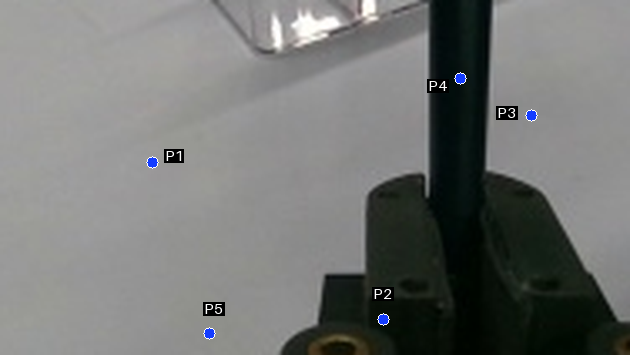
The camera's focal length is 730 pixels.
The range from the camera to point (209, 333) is 19.4 cm.
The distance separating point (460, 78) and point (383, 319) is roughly 2.6 cm.
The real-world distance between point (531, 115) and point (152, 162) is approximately 13.0 cm.
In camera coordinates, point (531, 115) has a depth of 25.0 cm.
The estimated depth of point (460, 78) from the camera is 7.5 cm.
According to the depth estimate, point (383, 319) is 7.3 cm from the camera.
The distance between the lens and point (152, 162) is 24.1 cm.
